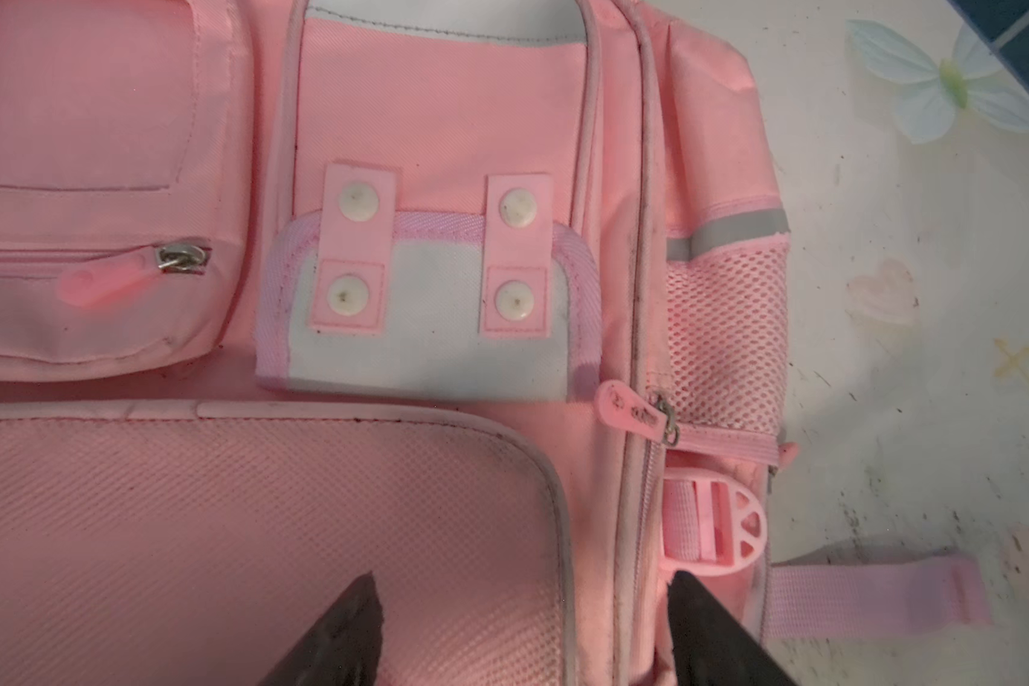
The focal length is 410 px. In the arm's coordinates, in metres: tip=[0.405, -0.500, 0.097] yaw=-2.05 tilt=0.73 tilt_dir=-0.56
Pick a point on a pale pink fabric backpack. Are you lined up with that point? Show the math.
Pale pink fabric backpack: pixel (428, 364)
Where the gripper would land, going straight down: (517, 556)
Offset right in the image ≈ -0.028 m
Offset up in the image ≈ 0.052 m
Image right, in the arm's axes = (cos(yaw), sin(yaw)) = (cos(-2.05), sin(-2.05)) = (-0.461, -0.887)
Image up, in the arm's axes = (-sin(yaw), cos(yaw)) = (0.887, -0.461)
Move = offset right · image right + offset up · image up = -0.028 · (-0.461, -0.887) + 0.052 · (0.887, -0.461) = (0.059, 0.001) m
Goal = tip + move = (0.405, -0.500) + (0.059, 0.001) = (0.464, -0.499) m
Length of the move = √(0.059² + 0.001²) = 0.059 m
Lined up (within 0.02 m)? 0.059 ≥ 0.02, so no
